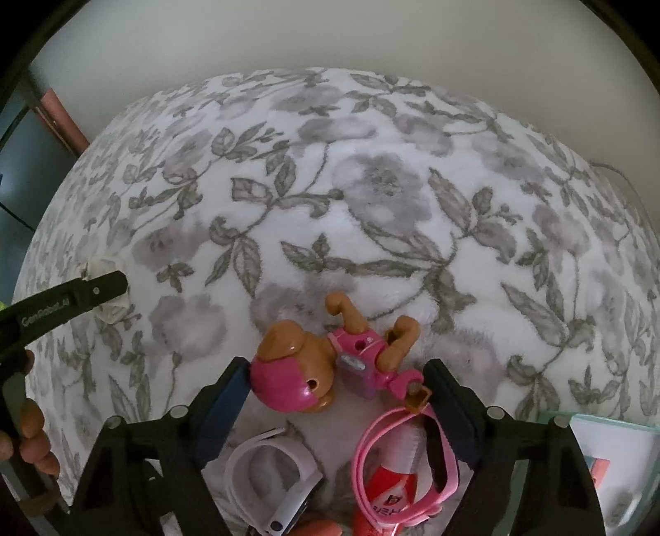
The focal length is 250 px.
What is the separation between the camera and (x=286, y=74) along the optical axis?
0.243m

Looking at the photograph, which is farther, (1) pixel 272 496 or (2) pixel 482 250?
(2) pixel 482 250

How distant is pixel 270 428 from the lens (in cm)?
12.2

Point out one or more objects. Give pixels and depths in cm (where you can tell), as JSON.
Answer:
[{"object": "clear tray", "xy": [598, 429]}, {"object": "clip", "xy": [103, 264]}, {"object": "pink strap", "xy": [450, 464], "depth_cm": 9.0}, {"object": "white watch strap", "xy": [268, 466], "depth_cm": 11.4}]

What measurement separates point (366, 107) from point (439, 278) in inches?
7.14

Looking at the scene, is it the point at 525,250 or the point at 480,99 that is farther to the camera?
the point at 480,99

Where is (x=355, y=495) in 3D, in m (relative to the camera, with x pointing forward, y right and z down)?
(0.085, 0.009, 0.091)

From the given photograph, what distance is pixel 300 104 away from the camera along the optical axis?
20.9 cm

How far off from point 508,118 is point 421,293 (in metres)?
0.255

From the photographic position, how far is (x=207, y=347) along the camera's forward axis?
0.139 m

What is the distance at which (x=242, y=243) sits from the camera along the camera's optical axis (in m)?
0.158

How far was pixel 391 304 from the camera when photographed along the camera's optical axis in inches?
5.36

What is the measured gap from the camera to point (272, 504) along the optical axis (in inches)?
4.16

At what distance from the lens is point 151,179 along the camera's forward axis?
0.201m

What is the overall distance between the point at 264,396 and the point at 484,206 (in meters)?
0.181

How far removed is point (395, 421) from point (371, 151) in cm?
18.3

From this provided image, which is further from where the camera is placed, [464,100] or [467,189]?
[464,100]

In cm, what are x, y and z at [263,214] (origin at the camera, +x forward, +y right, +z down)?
(16.4, -4.8, -5.2)
